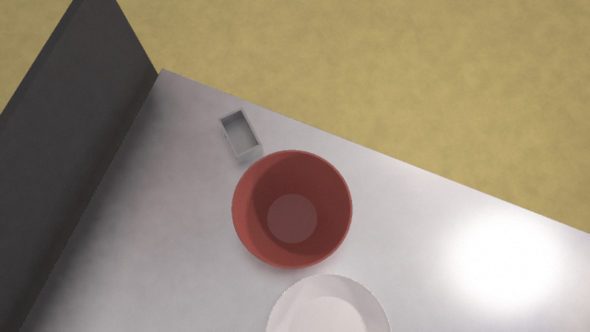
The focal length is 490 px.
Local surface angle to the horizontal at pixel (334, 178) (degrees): 75°
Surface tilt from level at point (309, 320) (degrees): 0°
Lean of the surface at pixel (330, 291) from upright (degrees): 68°
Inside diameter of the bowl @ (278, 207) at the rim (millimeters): 248 millimeters
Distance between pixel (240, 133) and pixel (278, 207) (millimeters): 211 millimeters
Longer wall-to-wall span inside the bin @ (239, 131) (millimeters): 99 millimeters
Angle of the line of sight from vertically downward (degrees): 17°
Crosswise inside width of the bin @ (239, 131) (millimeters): 56 millimeters
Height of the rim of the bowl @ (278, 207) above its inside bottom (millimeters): 125 millimeters
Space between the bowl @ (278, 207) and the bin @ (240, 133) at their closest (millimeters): 68 millimeters
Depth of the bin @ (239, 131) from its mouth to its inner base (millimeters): 49 millimeters
